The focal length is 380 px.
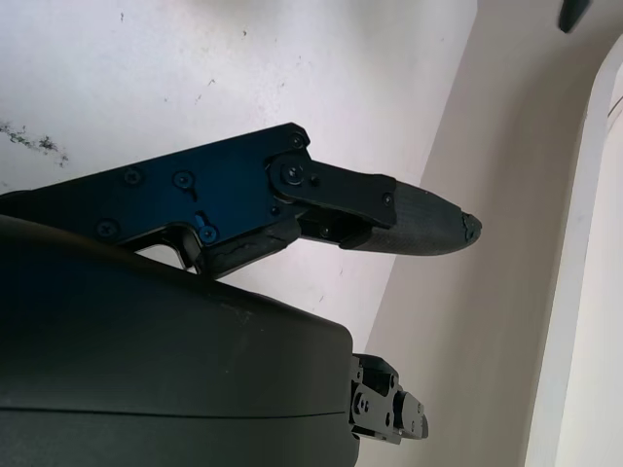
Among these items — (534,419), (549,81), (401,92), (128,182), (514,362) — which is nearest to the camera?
(128,182)

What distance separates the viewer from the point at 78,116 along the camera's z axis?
7.25 inches

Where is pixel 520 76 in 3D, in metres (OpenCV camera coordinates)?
(0.463, -0.366, 0.876)

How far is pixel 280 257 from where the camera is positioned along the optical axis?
1.215ft

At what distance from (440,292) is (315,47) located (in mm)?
517

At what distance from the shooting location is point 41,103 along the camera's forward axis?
169mm

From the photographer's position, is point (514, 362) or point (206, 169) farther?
point (514, 362)

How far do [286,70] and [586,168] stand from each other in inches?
22.54

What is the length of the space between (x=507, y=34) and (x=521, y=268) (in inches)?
22.50

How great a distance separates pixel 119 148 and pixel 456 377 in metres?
0.658

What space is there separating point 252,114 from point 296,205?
22.7cm

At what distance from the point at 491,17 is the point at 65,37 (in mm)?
1002

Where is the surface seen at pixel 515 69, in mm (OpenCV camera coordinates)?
(454, -383, 880)

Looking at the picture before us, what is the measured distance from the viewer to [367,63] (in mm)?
456

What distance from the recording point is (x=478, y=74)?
2.889ft

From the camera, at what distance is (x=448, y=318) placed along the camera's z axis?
2.317 feet

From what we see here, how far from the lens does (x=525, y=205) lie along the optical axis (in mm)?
769

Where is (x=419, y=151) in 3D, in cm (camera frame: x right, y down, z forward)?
(18.8, -15.8, 72.6)

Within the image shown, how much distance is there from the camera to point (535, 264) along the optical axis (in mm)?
715

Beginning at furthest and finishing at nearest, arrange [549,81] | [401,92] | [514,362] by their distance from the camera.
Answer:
1. [549,81]
2. [514,362]
3. [401,92]

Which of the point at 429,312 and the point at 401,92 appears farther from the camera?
the point at 429,312

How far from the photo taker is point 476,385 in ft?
2.178

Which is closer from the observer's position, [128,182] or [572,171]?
[128,182]
